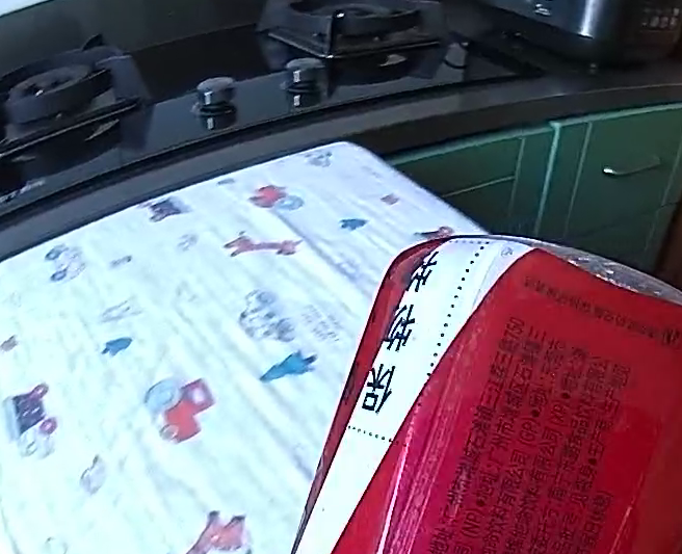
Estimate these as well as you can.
* **measured depth of the surface at (x=492, y=191) (millimetres):** 788
* **depth reading for the surface at (x=217, y=314) (millimetres):** 381
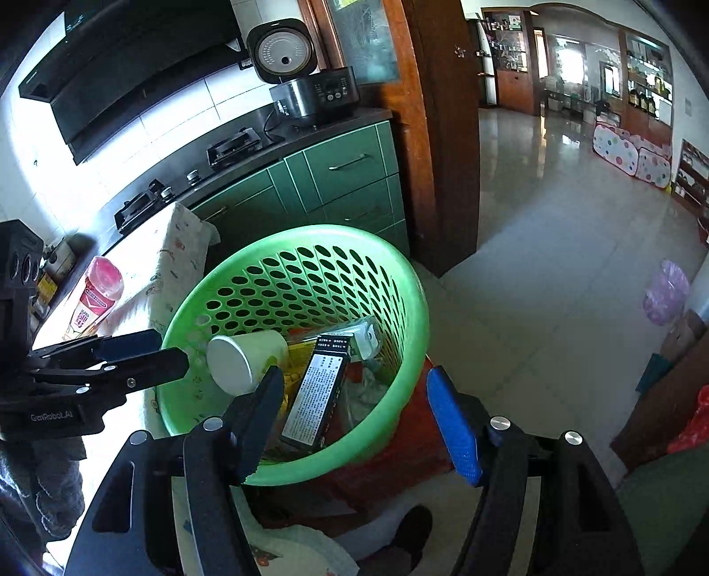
* **measured depth of the surface at (x=303, y=86) (millimetres):** 643
* **depth reading for the surface at (x=516, y=164) (millimetres):** 1874
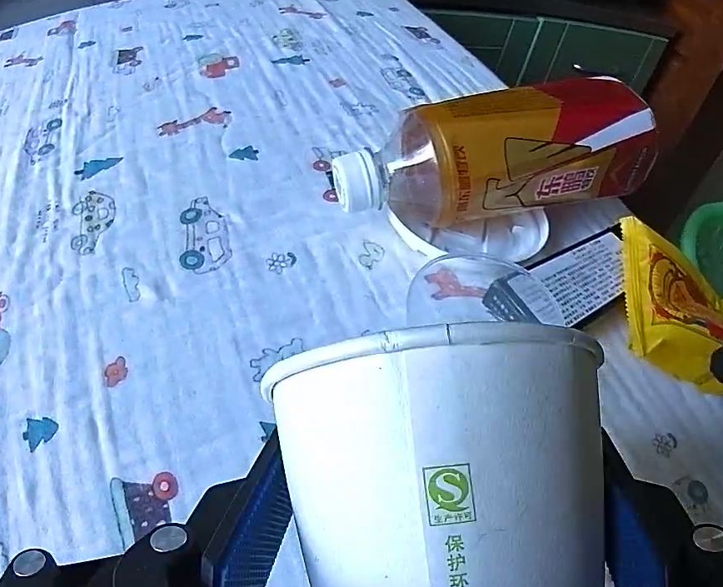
* **measured depth of the surface at (x=225, y=11) (millimetres):** 463
* **depth reading for the surface at (x=649, y=217) (millimetres):** 1252
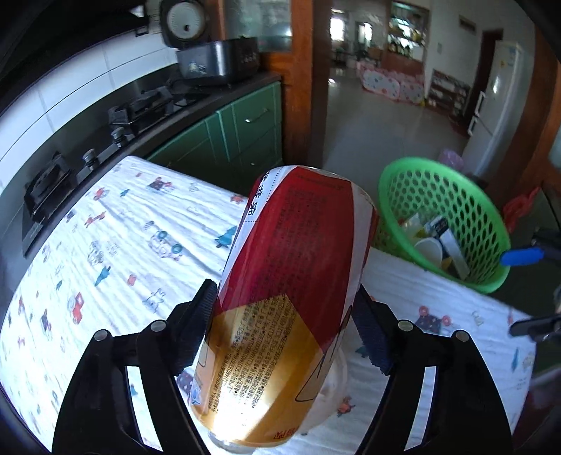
* **measured depth of the surface at (x=348, y=82) (millimetres):** 3343
* **depth reading for the surface at (x=137, y=111) (millimetres):** 532
